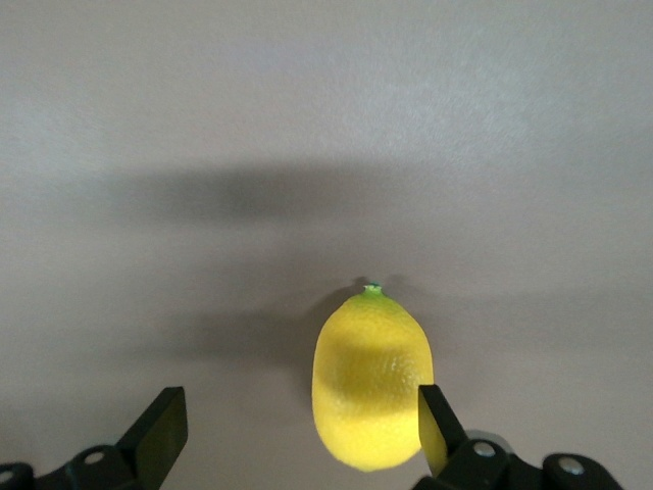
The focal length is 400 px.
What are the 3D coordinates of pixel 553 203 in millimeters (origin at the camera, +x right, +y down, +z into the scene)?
(116, -22, 203)

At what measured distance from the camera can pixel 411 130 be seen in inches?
7.85

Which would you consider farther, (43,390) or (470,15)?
(43,390)

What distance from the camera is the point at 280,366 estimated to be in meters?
0.24

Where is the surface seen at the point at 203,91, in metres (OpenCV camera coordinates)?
(-0.065, -0.080, 0.202)

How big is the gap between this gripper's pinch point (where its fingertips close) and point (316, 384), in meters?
0.03

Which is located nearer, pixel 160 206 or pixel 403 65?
pixel 403 65

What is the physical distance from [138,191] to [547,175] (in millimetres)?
218

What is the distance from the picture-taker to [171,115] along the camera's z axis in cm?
20.7

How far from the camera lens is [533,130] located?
0.639ft

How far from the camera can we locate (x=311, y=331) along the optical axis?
23.0 cm

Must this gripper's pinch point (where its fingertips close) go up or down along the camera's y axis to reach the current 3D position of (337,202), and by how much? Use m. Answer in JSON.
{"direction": "up", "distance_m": 0.083}

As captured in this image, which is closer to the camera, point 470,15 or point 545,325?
point 470,15

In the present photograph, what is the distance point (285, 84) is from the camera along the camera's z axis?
0.20 metres

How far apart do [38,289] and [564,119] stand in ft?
1.01

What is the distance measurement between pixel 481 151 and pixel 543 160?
32 millimetres

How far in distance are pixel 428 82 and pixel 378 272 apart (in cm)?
10.1

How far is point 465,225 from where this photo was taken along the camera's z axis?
0.21m

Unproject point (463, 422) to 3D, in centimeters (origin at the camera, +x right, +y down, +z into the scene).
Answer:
(8.1, 10.6, 23.7)

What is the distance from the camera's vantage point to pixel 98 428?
0.844ft

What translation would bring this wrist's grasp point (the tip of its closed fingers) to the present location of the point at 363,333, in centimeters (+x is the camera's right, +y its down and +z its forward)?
(2.7, -2.0, 1.9)

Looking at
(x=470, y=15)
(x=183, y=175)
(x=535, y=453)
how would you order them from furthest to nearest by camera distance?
(x=535, y=453) > (x=183, y=175) > (x=470, y=15)

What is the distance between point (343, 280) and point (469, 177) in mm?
86

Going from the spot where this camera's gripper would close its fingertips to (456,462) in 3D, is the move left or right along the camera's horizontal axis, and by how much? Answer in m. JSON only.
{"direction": "right", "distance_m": 0.043}

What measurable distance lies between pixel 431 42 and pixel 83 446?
1.064 feet

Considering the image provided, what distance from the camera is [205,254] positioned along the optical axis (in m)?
0.22

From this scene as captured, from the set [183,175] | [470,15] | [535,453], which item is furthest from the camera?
[535,453]
